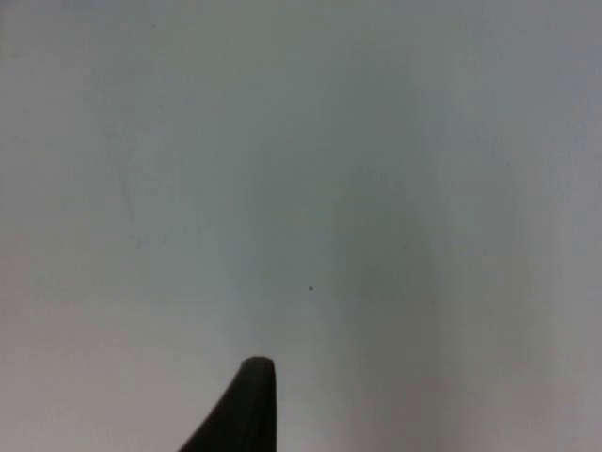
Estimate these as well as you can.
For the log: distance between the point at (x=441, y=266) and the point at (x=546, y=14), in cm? Roughly 18.5 centimeters in a straight line.
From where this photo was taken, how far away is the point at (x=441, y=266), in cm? I'd say 34.2 centimeters.
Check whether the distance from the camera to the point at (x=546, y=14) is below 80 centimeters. Yes
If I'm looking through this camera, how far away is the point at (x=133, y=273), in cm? About 35.5 centimeters.
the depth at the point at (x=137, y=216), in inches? I'd estimate 14.3 inches.
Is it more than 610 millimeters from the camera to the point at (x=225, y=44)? No
